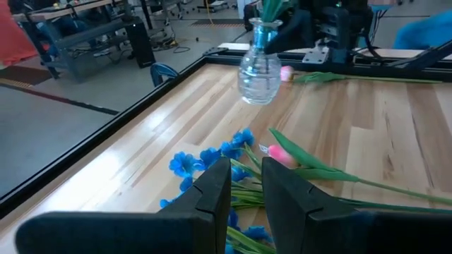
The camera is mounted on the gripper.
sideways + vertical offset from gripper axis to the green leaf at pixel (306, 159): Right 9.2 centimetres, then down 8.3 centimetres
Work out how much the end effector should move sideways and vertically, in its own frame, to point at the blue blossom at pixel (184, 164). Left 7.2 centimetres, then down 10.4 centimetres
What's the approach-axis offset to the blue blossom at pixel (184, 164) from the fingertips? About 19.3 centimetres
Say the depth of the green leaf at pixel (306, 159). About 29.6 centimetres
